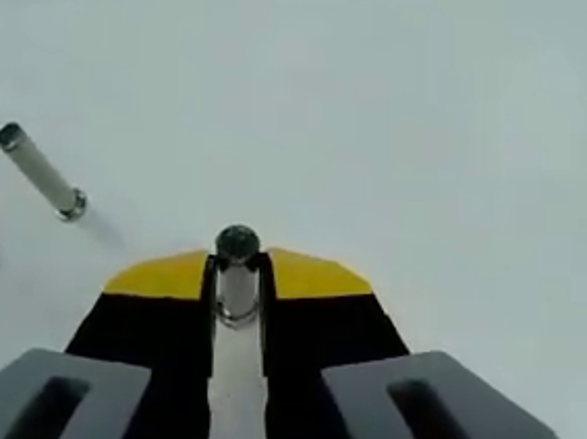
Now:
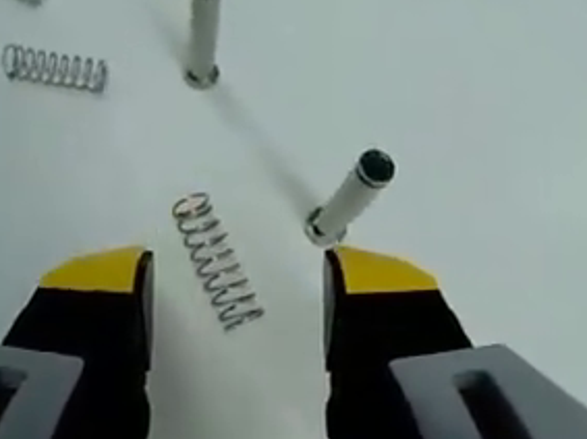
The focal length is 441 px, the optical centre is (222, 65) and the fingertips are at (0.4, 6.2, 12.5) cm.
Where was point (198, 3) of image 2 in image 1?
[13, 155]
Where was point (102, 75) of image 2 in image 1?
out of view
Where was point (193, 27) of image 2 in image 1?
[27, 175]
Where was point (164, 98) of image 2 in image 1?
[45, 242]
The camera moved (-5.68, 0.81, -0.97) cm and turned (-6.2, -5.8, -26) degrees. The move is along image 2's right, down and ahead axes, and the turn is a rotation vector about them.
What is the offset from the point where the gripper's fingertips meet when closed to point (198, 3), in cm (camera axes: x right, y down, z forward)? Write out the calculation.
Same point in image 1: (13, 155)
Lens distortion: too large to triangulate
Depth by eye ≈ 16.6 cm
Right of the camera = (x - centre x) · depth / focal length = (198 - 222) · 16.6 / 441 = -0.9 cm
Down from the camera = (y - centre y) · depth / focal length = (3 - 65) · 16.6 / 441 = -2.3 cm
From the fingertips = (right, down, depth) - fingertips = (-0.9, -2.3, 16.6) - (0.4, 6.2, 12.5) = (-1.3, -8.5, 4.1) cm
Between the fingers? no
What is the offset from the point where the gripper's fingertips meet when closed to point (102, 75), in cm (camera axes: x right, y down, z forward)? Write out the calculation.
Same point in image 1: out of view, so can't triangulate
Depth by eye ≈ 19.9 cm
Right of the camera ≈ -5.6 cm
Down from the camera ≈ 0.5 cm
From the fingertips = (right, down, depth) - fingertips = (-5.6, 0.5, 19.9) - (0.4, 6.2, 12.5) = (-6.0, -5.7, 7.4) cm
Between the fingers? no
